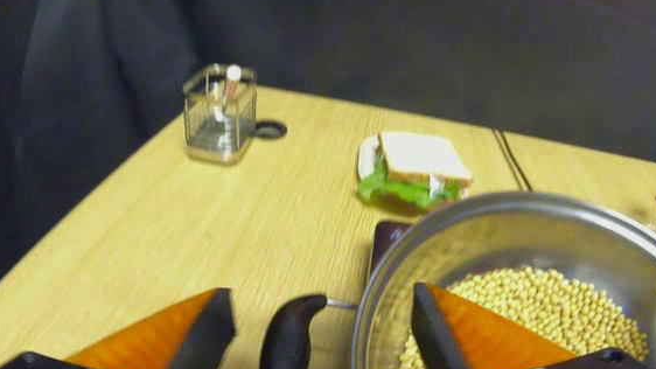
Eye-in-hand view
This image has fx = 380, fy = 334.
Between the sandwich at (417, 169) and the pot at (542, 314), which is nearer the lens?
The pot, by the look of it.
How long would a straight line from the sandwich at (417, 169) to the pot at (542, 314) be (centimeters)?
About 23.2 centimeters apart.
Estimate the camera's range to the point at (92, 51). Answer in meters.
Maybe 0.614 meters.
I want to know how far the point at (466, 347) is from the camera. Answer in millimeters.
104 millimeters.
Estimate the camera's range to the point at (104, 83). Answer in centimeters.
Depth: 67.4 centimeters.
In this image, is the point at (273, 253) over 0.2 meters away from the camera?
Yes.
